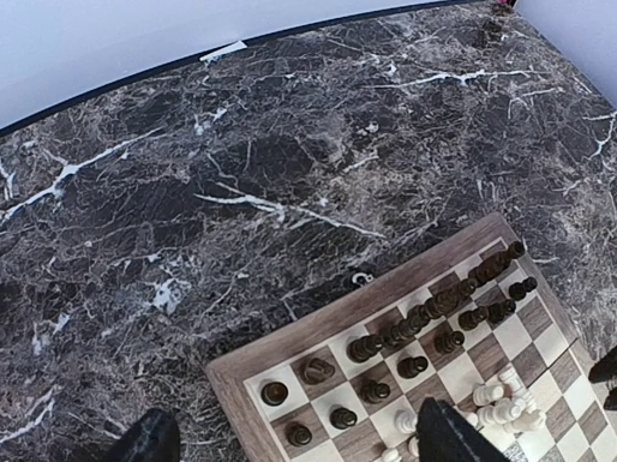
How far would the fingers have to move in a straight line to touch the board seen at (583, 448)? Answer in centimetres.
About 32.6 cm.

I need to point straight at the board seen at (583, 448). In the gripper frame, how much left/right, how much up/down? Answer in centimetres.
Right 24.6 cm; down 19.8 cm.

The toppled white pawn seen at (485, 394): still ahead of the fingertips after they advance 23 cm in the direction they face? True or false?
False.

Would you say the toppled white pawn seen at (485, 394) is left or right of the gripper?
Right.

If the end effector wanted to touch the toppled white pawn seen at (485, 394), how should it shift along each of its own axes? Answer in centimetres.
Right 14.3 cm; down 14.6 cm; forward 12.2 cm.

